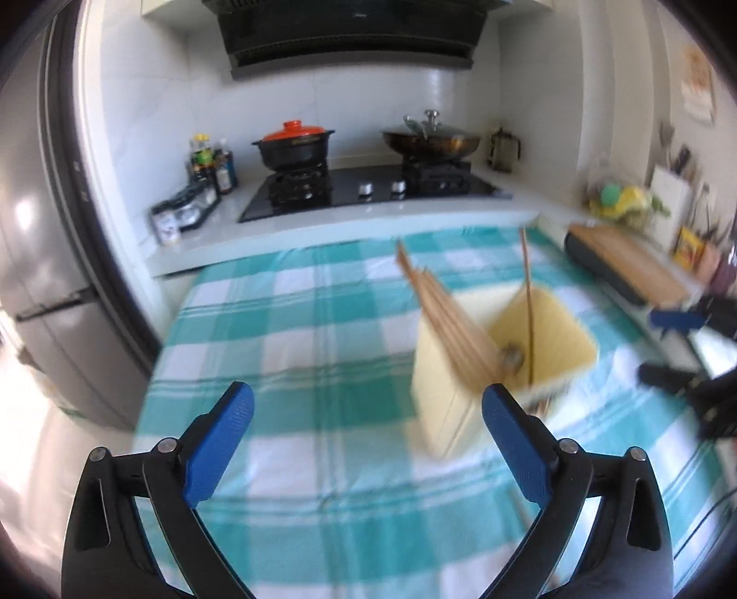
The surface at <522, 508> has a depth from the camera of 201 millimeters.
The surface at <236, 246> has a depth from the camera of 577 millimeters.
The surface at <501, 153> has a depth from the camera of 953 millimeters.
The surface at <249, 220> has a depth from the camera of 640 millimeters.
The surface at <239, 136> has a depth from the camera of 867 millimeters.
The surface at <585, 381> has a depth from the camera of 306 millimeters.
